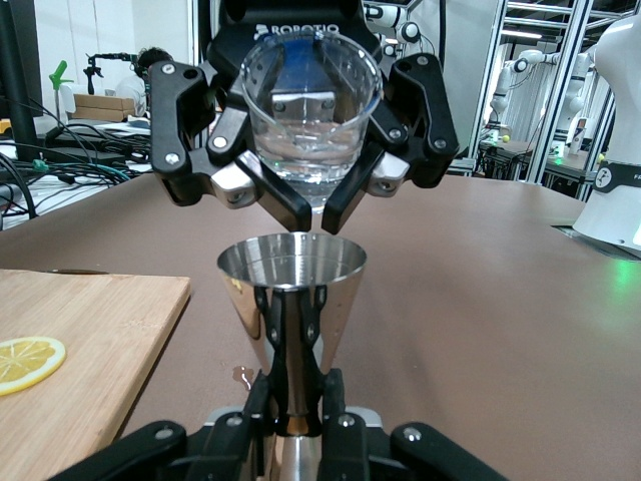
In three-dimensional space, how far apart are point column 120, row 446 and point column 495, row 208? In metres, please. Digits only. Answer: 0.975
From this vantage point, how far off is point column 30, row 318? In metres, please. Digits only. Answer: 0.308
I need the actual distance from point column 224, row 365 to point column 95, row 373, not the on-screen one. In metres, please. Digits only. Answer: 0.090
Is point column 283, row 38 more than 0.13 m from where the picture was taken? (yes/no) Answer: yes
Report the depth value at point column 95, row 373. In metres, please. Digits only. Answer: 0.257
